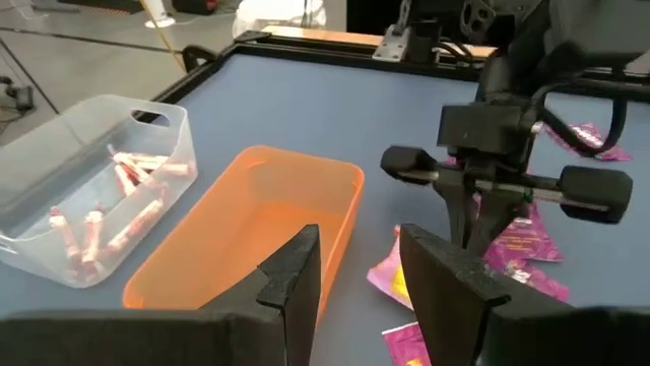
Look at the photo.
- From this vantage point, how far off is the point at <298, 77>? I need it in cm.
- 59.1 centimeters
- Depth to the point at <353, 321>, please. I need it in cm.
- 26.7 centimeters
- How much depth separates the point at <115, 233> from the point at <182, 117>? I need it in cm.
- 7.1 centimeters
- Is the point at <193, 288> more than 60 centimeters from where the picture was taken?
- no
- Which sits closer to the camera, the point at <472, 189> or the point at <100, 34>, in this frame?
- the point at <472, 189>
